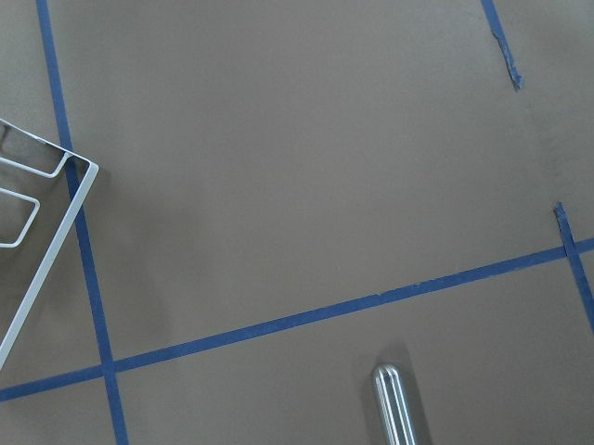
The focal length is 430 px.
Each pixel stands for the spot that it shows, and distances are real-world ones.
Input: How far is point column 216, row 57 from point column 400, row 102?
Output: 0.171 metres
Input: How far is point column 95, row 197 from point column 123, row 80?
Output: 0.110 metres
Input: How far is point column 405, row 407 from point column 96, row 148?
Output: 0.343 metres
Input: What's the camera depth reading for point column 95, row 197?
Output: 0.380 metres
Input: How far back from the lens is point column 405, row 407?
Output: 0.344 metres
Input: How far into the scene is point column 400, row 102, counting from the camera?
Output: 0.383 metres
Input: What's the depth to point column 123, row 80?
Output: 0.393 metres
